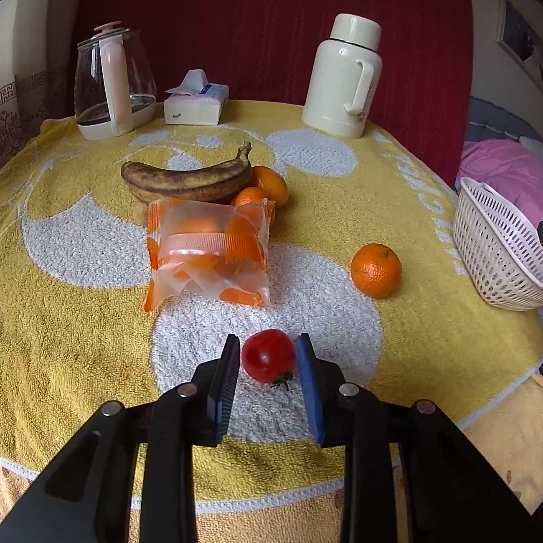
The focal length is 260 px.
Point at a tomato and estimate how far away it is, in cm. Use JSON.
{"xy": [269, 353], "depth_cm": 12.3}
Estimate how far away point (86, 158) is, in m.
0.260
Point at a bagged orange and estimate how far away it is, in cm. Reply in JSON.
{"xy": [206, 249], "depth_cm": 13.4}
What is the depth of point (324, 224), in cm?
22.8
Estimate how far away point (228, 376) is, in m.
0.088
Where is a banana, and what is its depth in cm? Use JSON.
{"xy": [220, 181], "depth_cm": 17.0}
